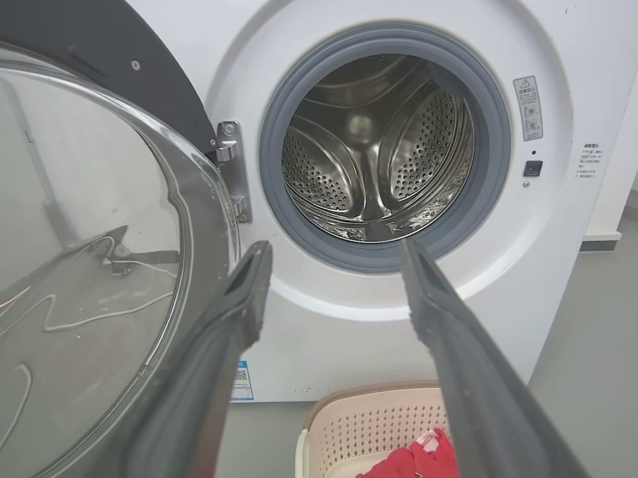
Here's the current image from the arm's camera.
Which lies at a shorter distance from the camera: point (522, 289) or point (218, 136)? point (218, 136)
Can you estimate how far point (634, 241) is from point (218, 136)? 153.9 cm
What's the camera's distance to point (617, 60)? 34.2 cm
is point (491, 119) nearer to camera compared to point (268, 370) yes
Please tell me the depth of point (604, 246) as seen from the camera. 111.0 cm
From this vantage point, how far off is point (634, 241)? 114.7 cm
